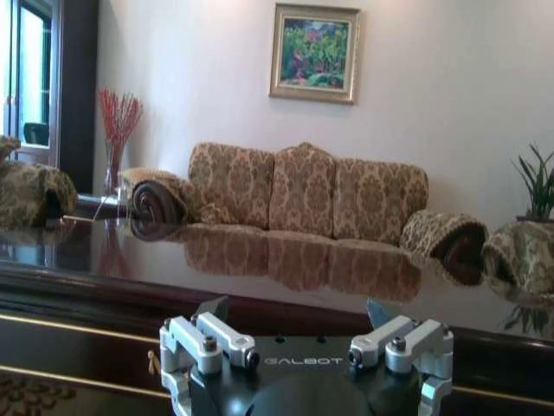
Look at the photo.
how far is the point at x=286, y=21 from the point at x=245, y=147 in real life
around 3.2 feet
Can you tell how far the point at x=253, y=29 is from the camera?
around 8.9 feet
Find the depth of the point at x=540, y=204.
around 7.5 feet
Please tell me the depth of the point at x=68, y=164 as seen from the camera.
around 8.6 feet
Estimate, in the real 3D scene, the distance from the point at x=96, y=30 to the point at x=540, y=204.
around 13.9 feet
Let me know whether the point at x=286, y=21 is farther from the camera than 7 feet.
yes
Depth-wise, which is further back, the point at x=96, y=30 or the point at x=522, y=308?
the point at x=96, y=30
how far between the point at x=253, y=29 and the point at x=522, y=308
around 8.7 feet
